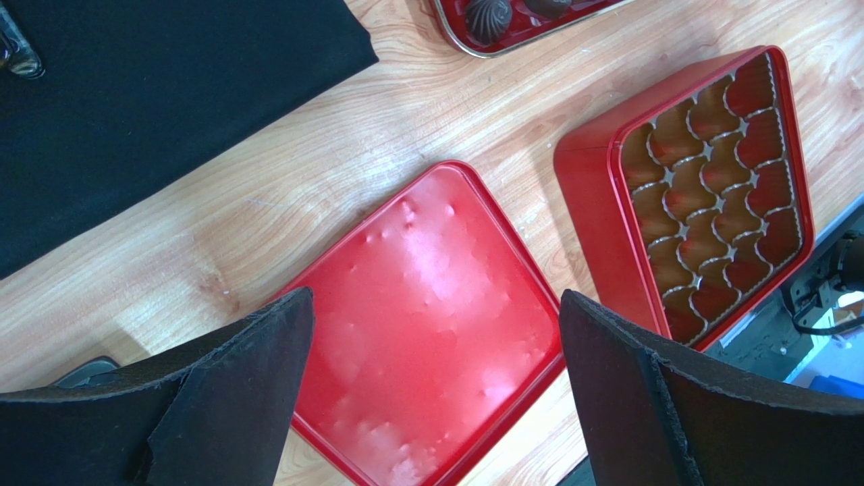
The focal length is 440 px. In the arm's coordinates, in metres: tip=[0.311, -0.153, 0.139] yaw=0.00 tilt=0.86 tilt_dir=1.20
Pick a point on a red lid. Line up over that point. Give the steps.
Red lid: at (425, 223)
Where the gripper would land: (354, 260)
Gap right in the picture: about 0.047 m
Gap up in the picture: about 0.023 m
Picture right, in the arm's axes = (cos(yaw), sin(yaw)) = (cos(0.00), sin(0.00)) = (1.000, 0.000)
Picture up, in the arm's axes = (-sin(yaw), cos(yaw)) = (0.000, 1.000)
Move = gap right * picture right + gap up * picture up = 0.047 * (1.000, 0.000) + 0.023 * (0.000, 1.000) = (0.047, 0.023) m
Goal = tip + move = (0.311, -0.153) + (0.047, 0.023) = (0.358, -0.130) m
Length of the move = sqrt(0.047^2 + 0.023^2) = 0.052 m
Already lined up (within 0.02 m)? 0.052 >= 0.02, so no
